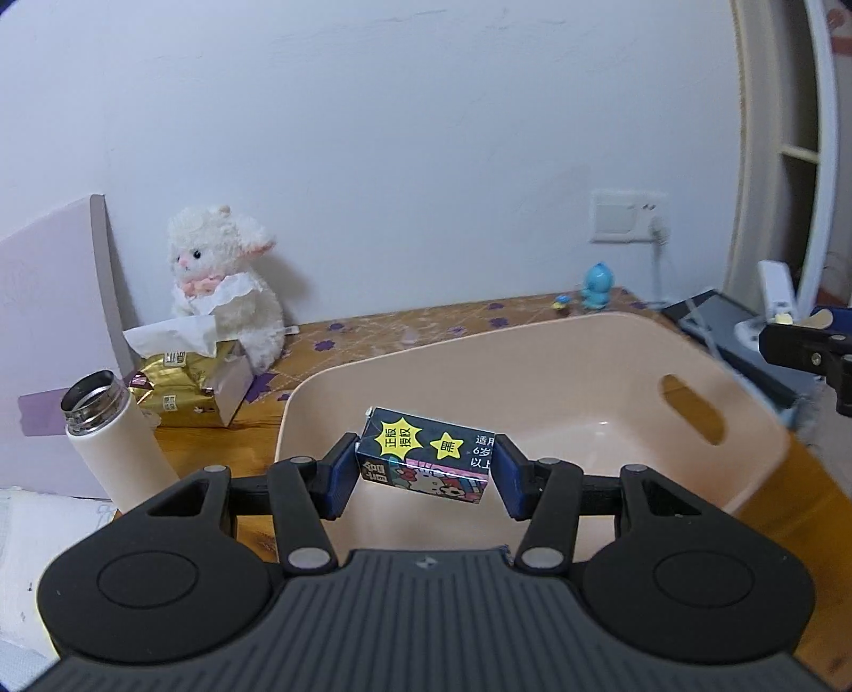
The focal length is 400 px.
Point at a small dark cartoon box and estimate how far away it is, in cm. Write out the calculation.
Position in the image: (426, 460)
Endpoints: (359, 441), (489, 470)
Size in pixels = √((489 − 359)² + (470 − 441)²) = 133 px
Real size ≈ 4.7 cm
Depth = focal length × real size ÷ size in pixels = 400 × 4.7 ÷ 133 = 14.1 cm
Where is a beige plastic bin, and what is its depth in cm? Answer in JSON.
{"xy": [585, 340], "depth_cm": 32.1}
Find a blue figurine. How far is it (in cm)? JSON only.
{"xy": [597, 279], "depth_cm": 55.8}
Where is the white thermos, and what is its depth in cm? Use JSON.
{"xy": [114, 436], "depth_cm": 20.0}
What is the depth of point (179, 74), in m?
0.376
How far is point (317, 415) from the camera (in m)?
0.273
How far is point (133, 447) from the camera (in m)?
0.215
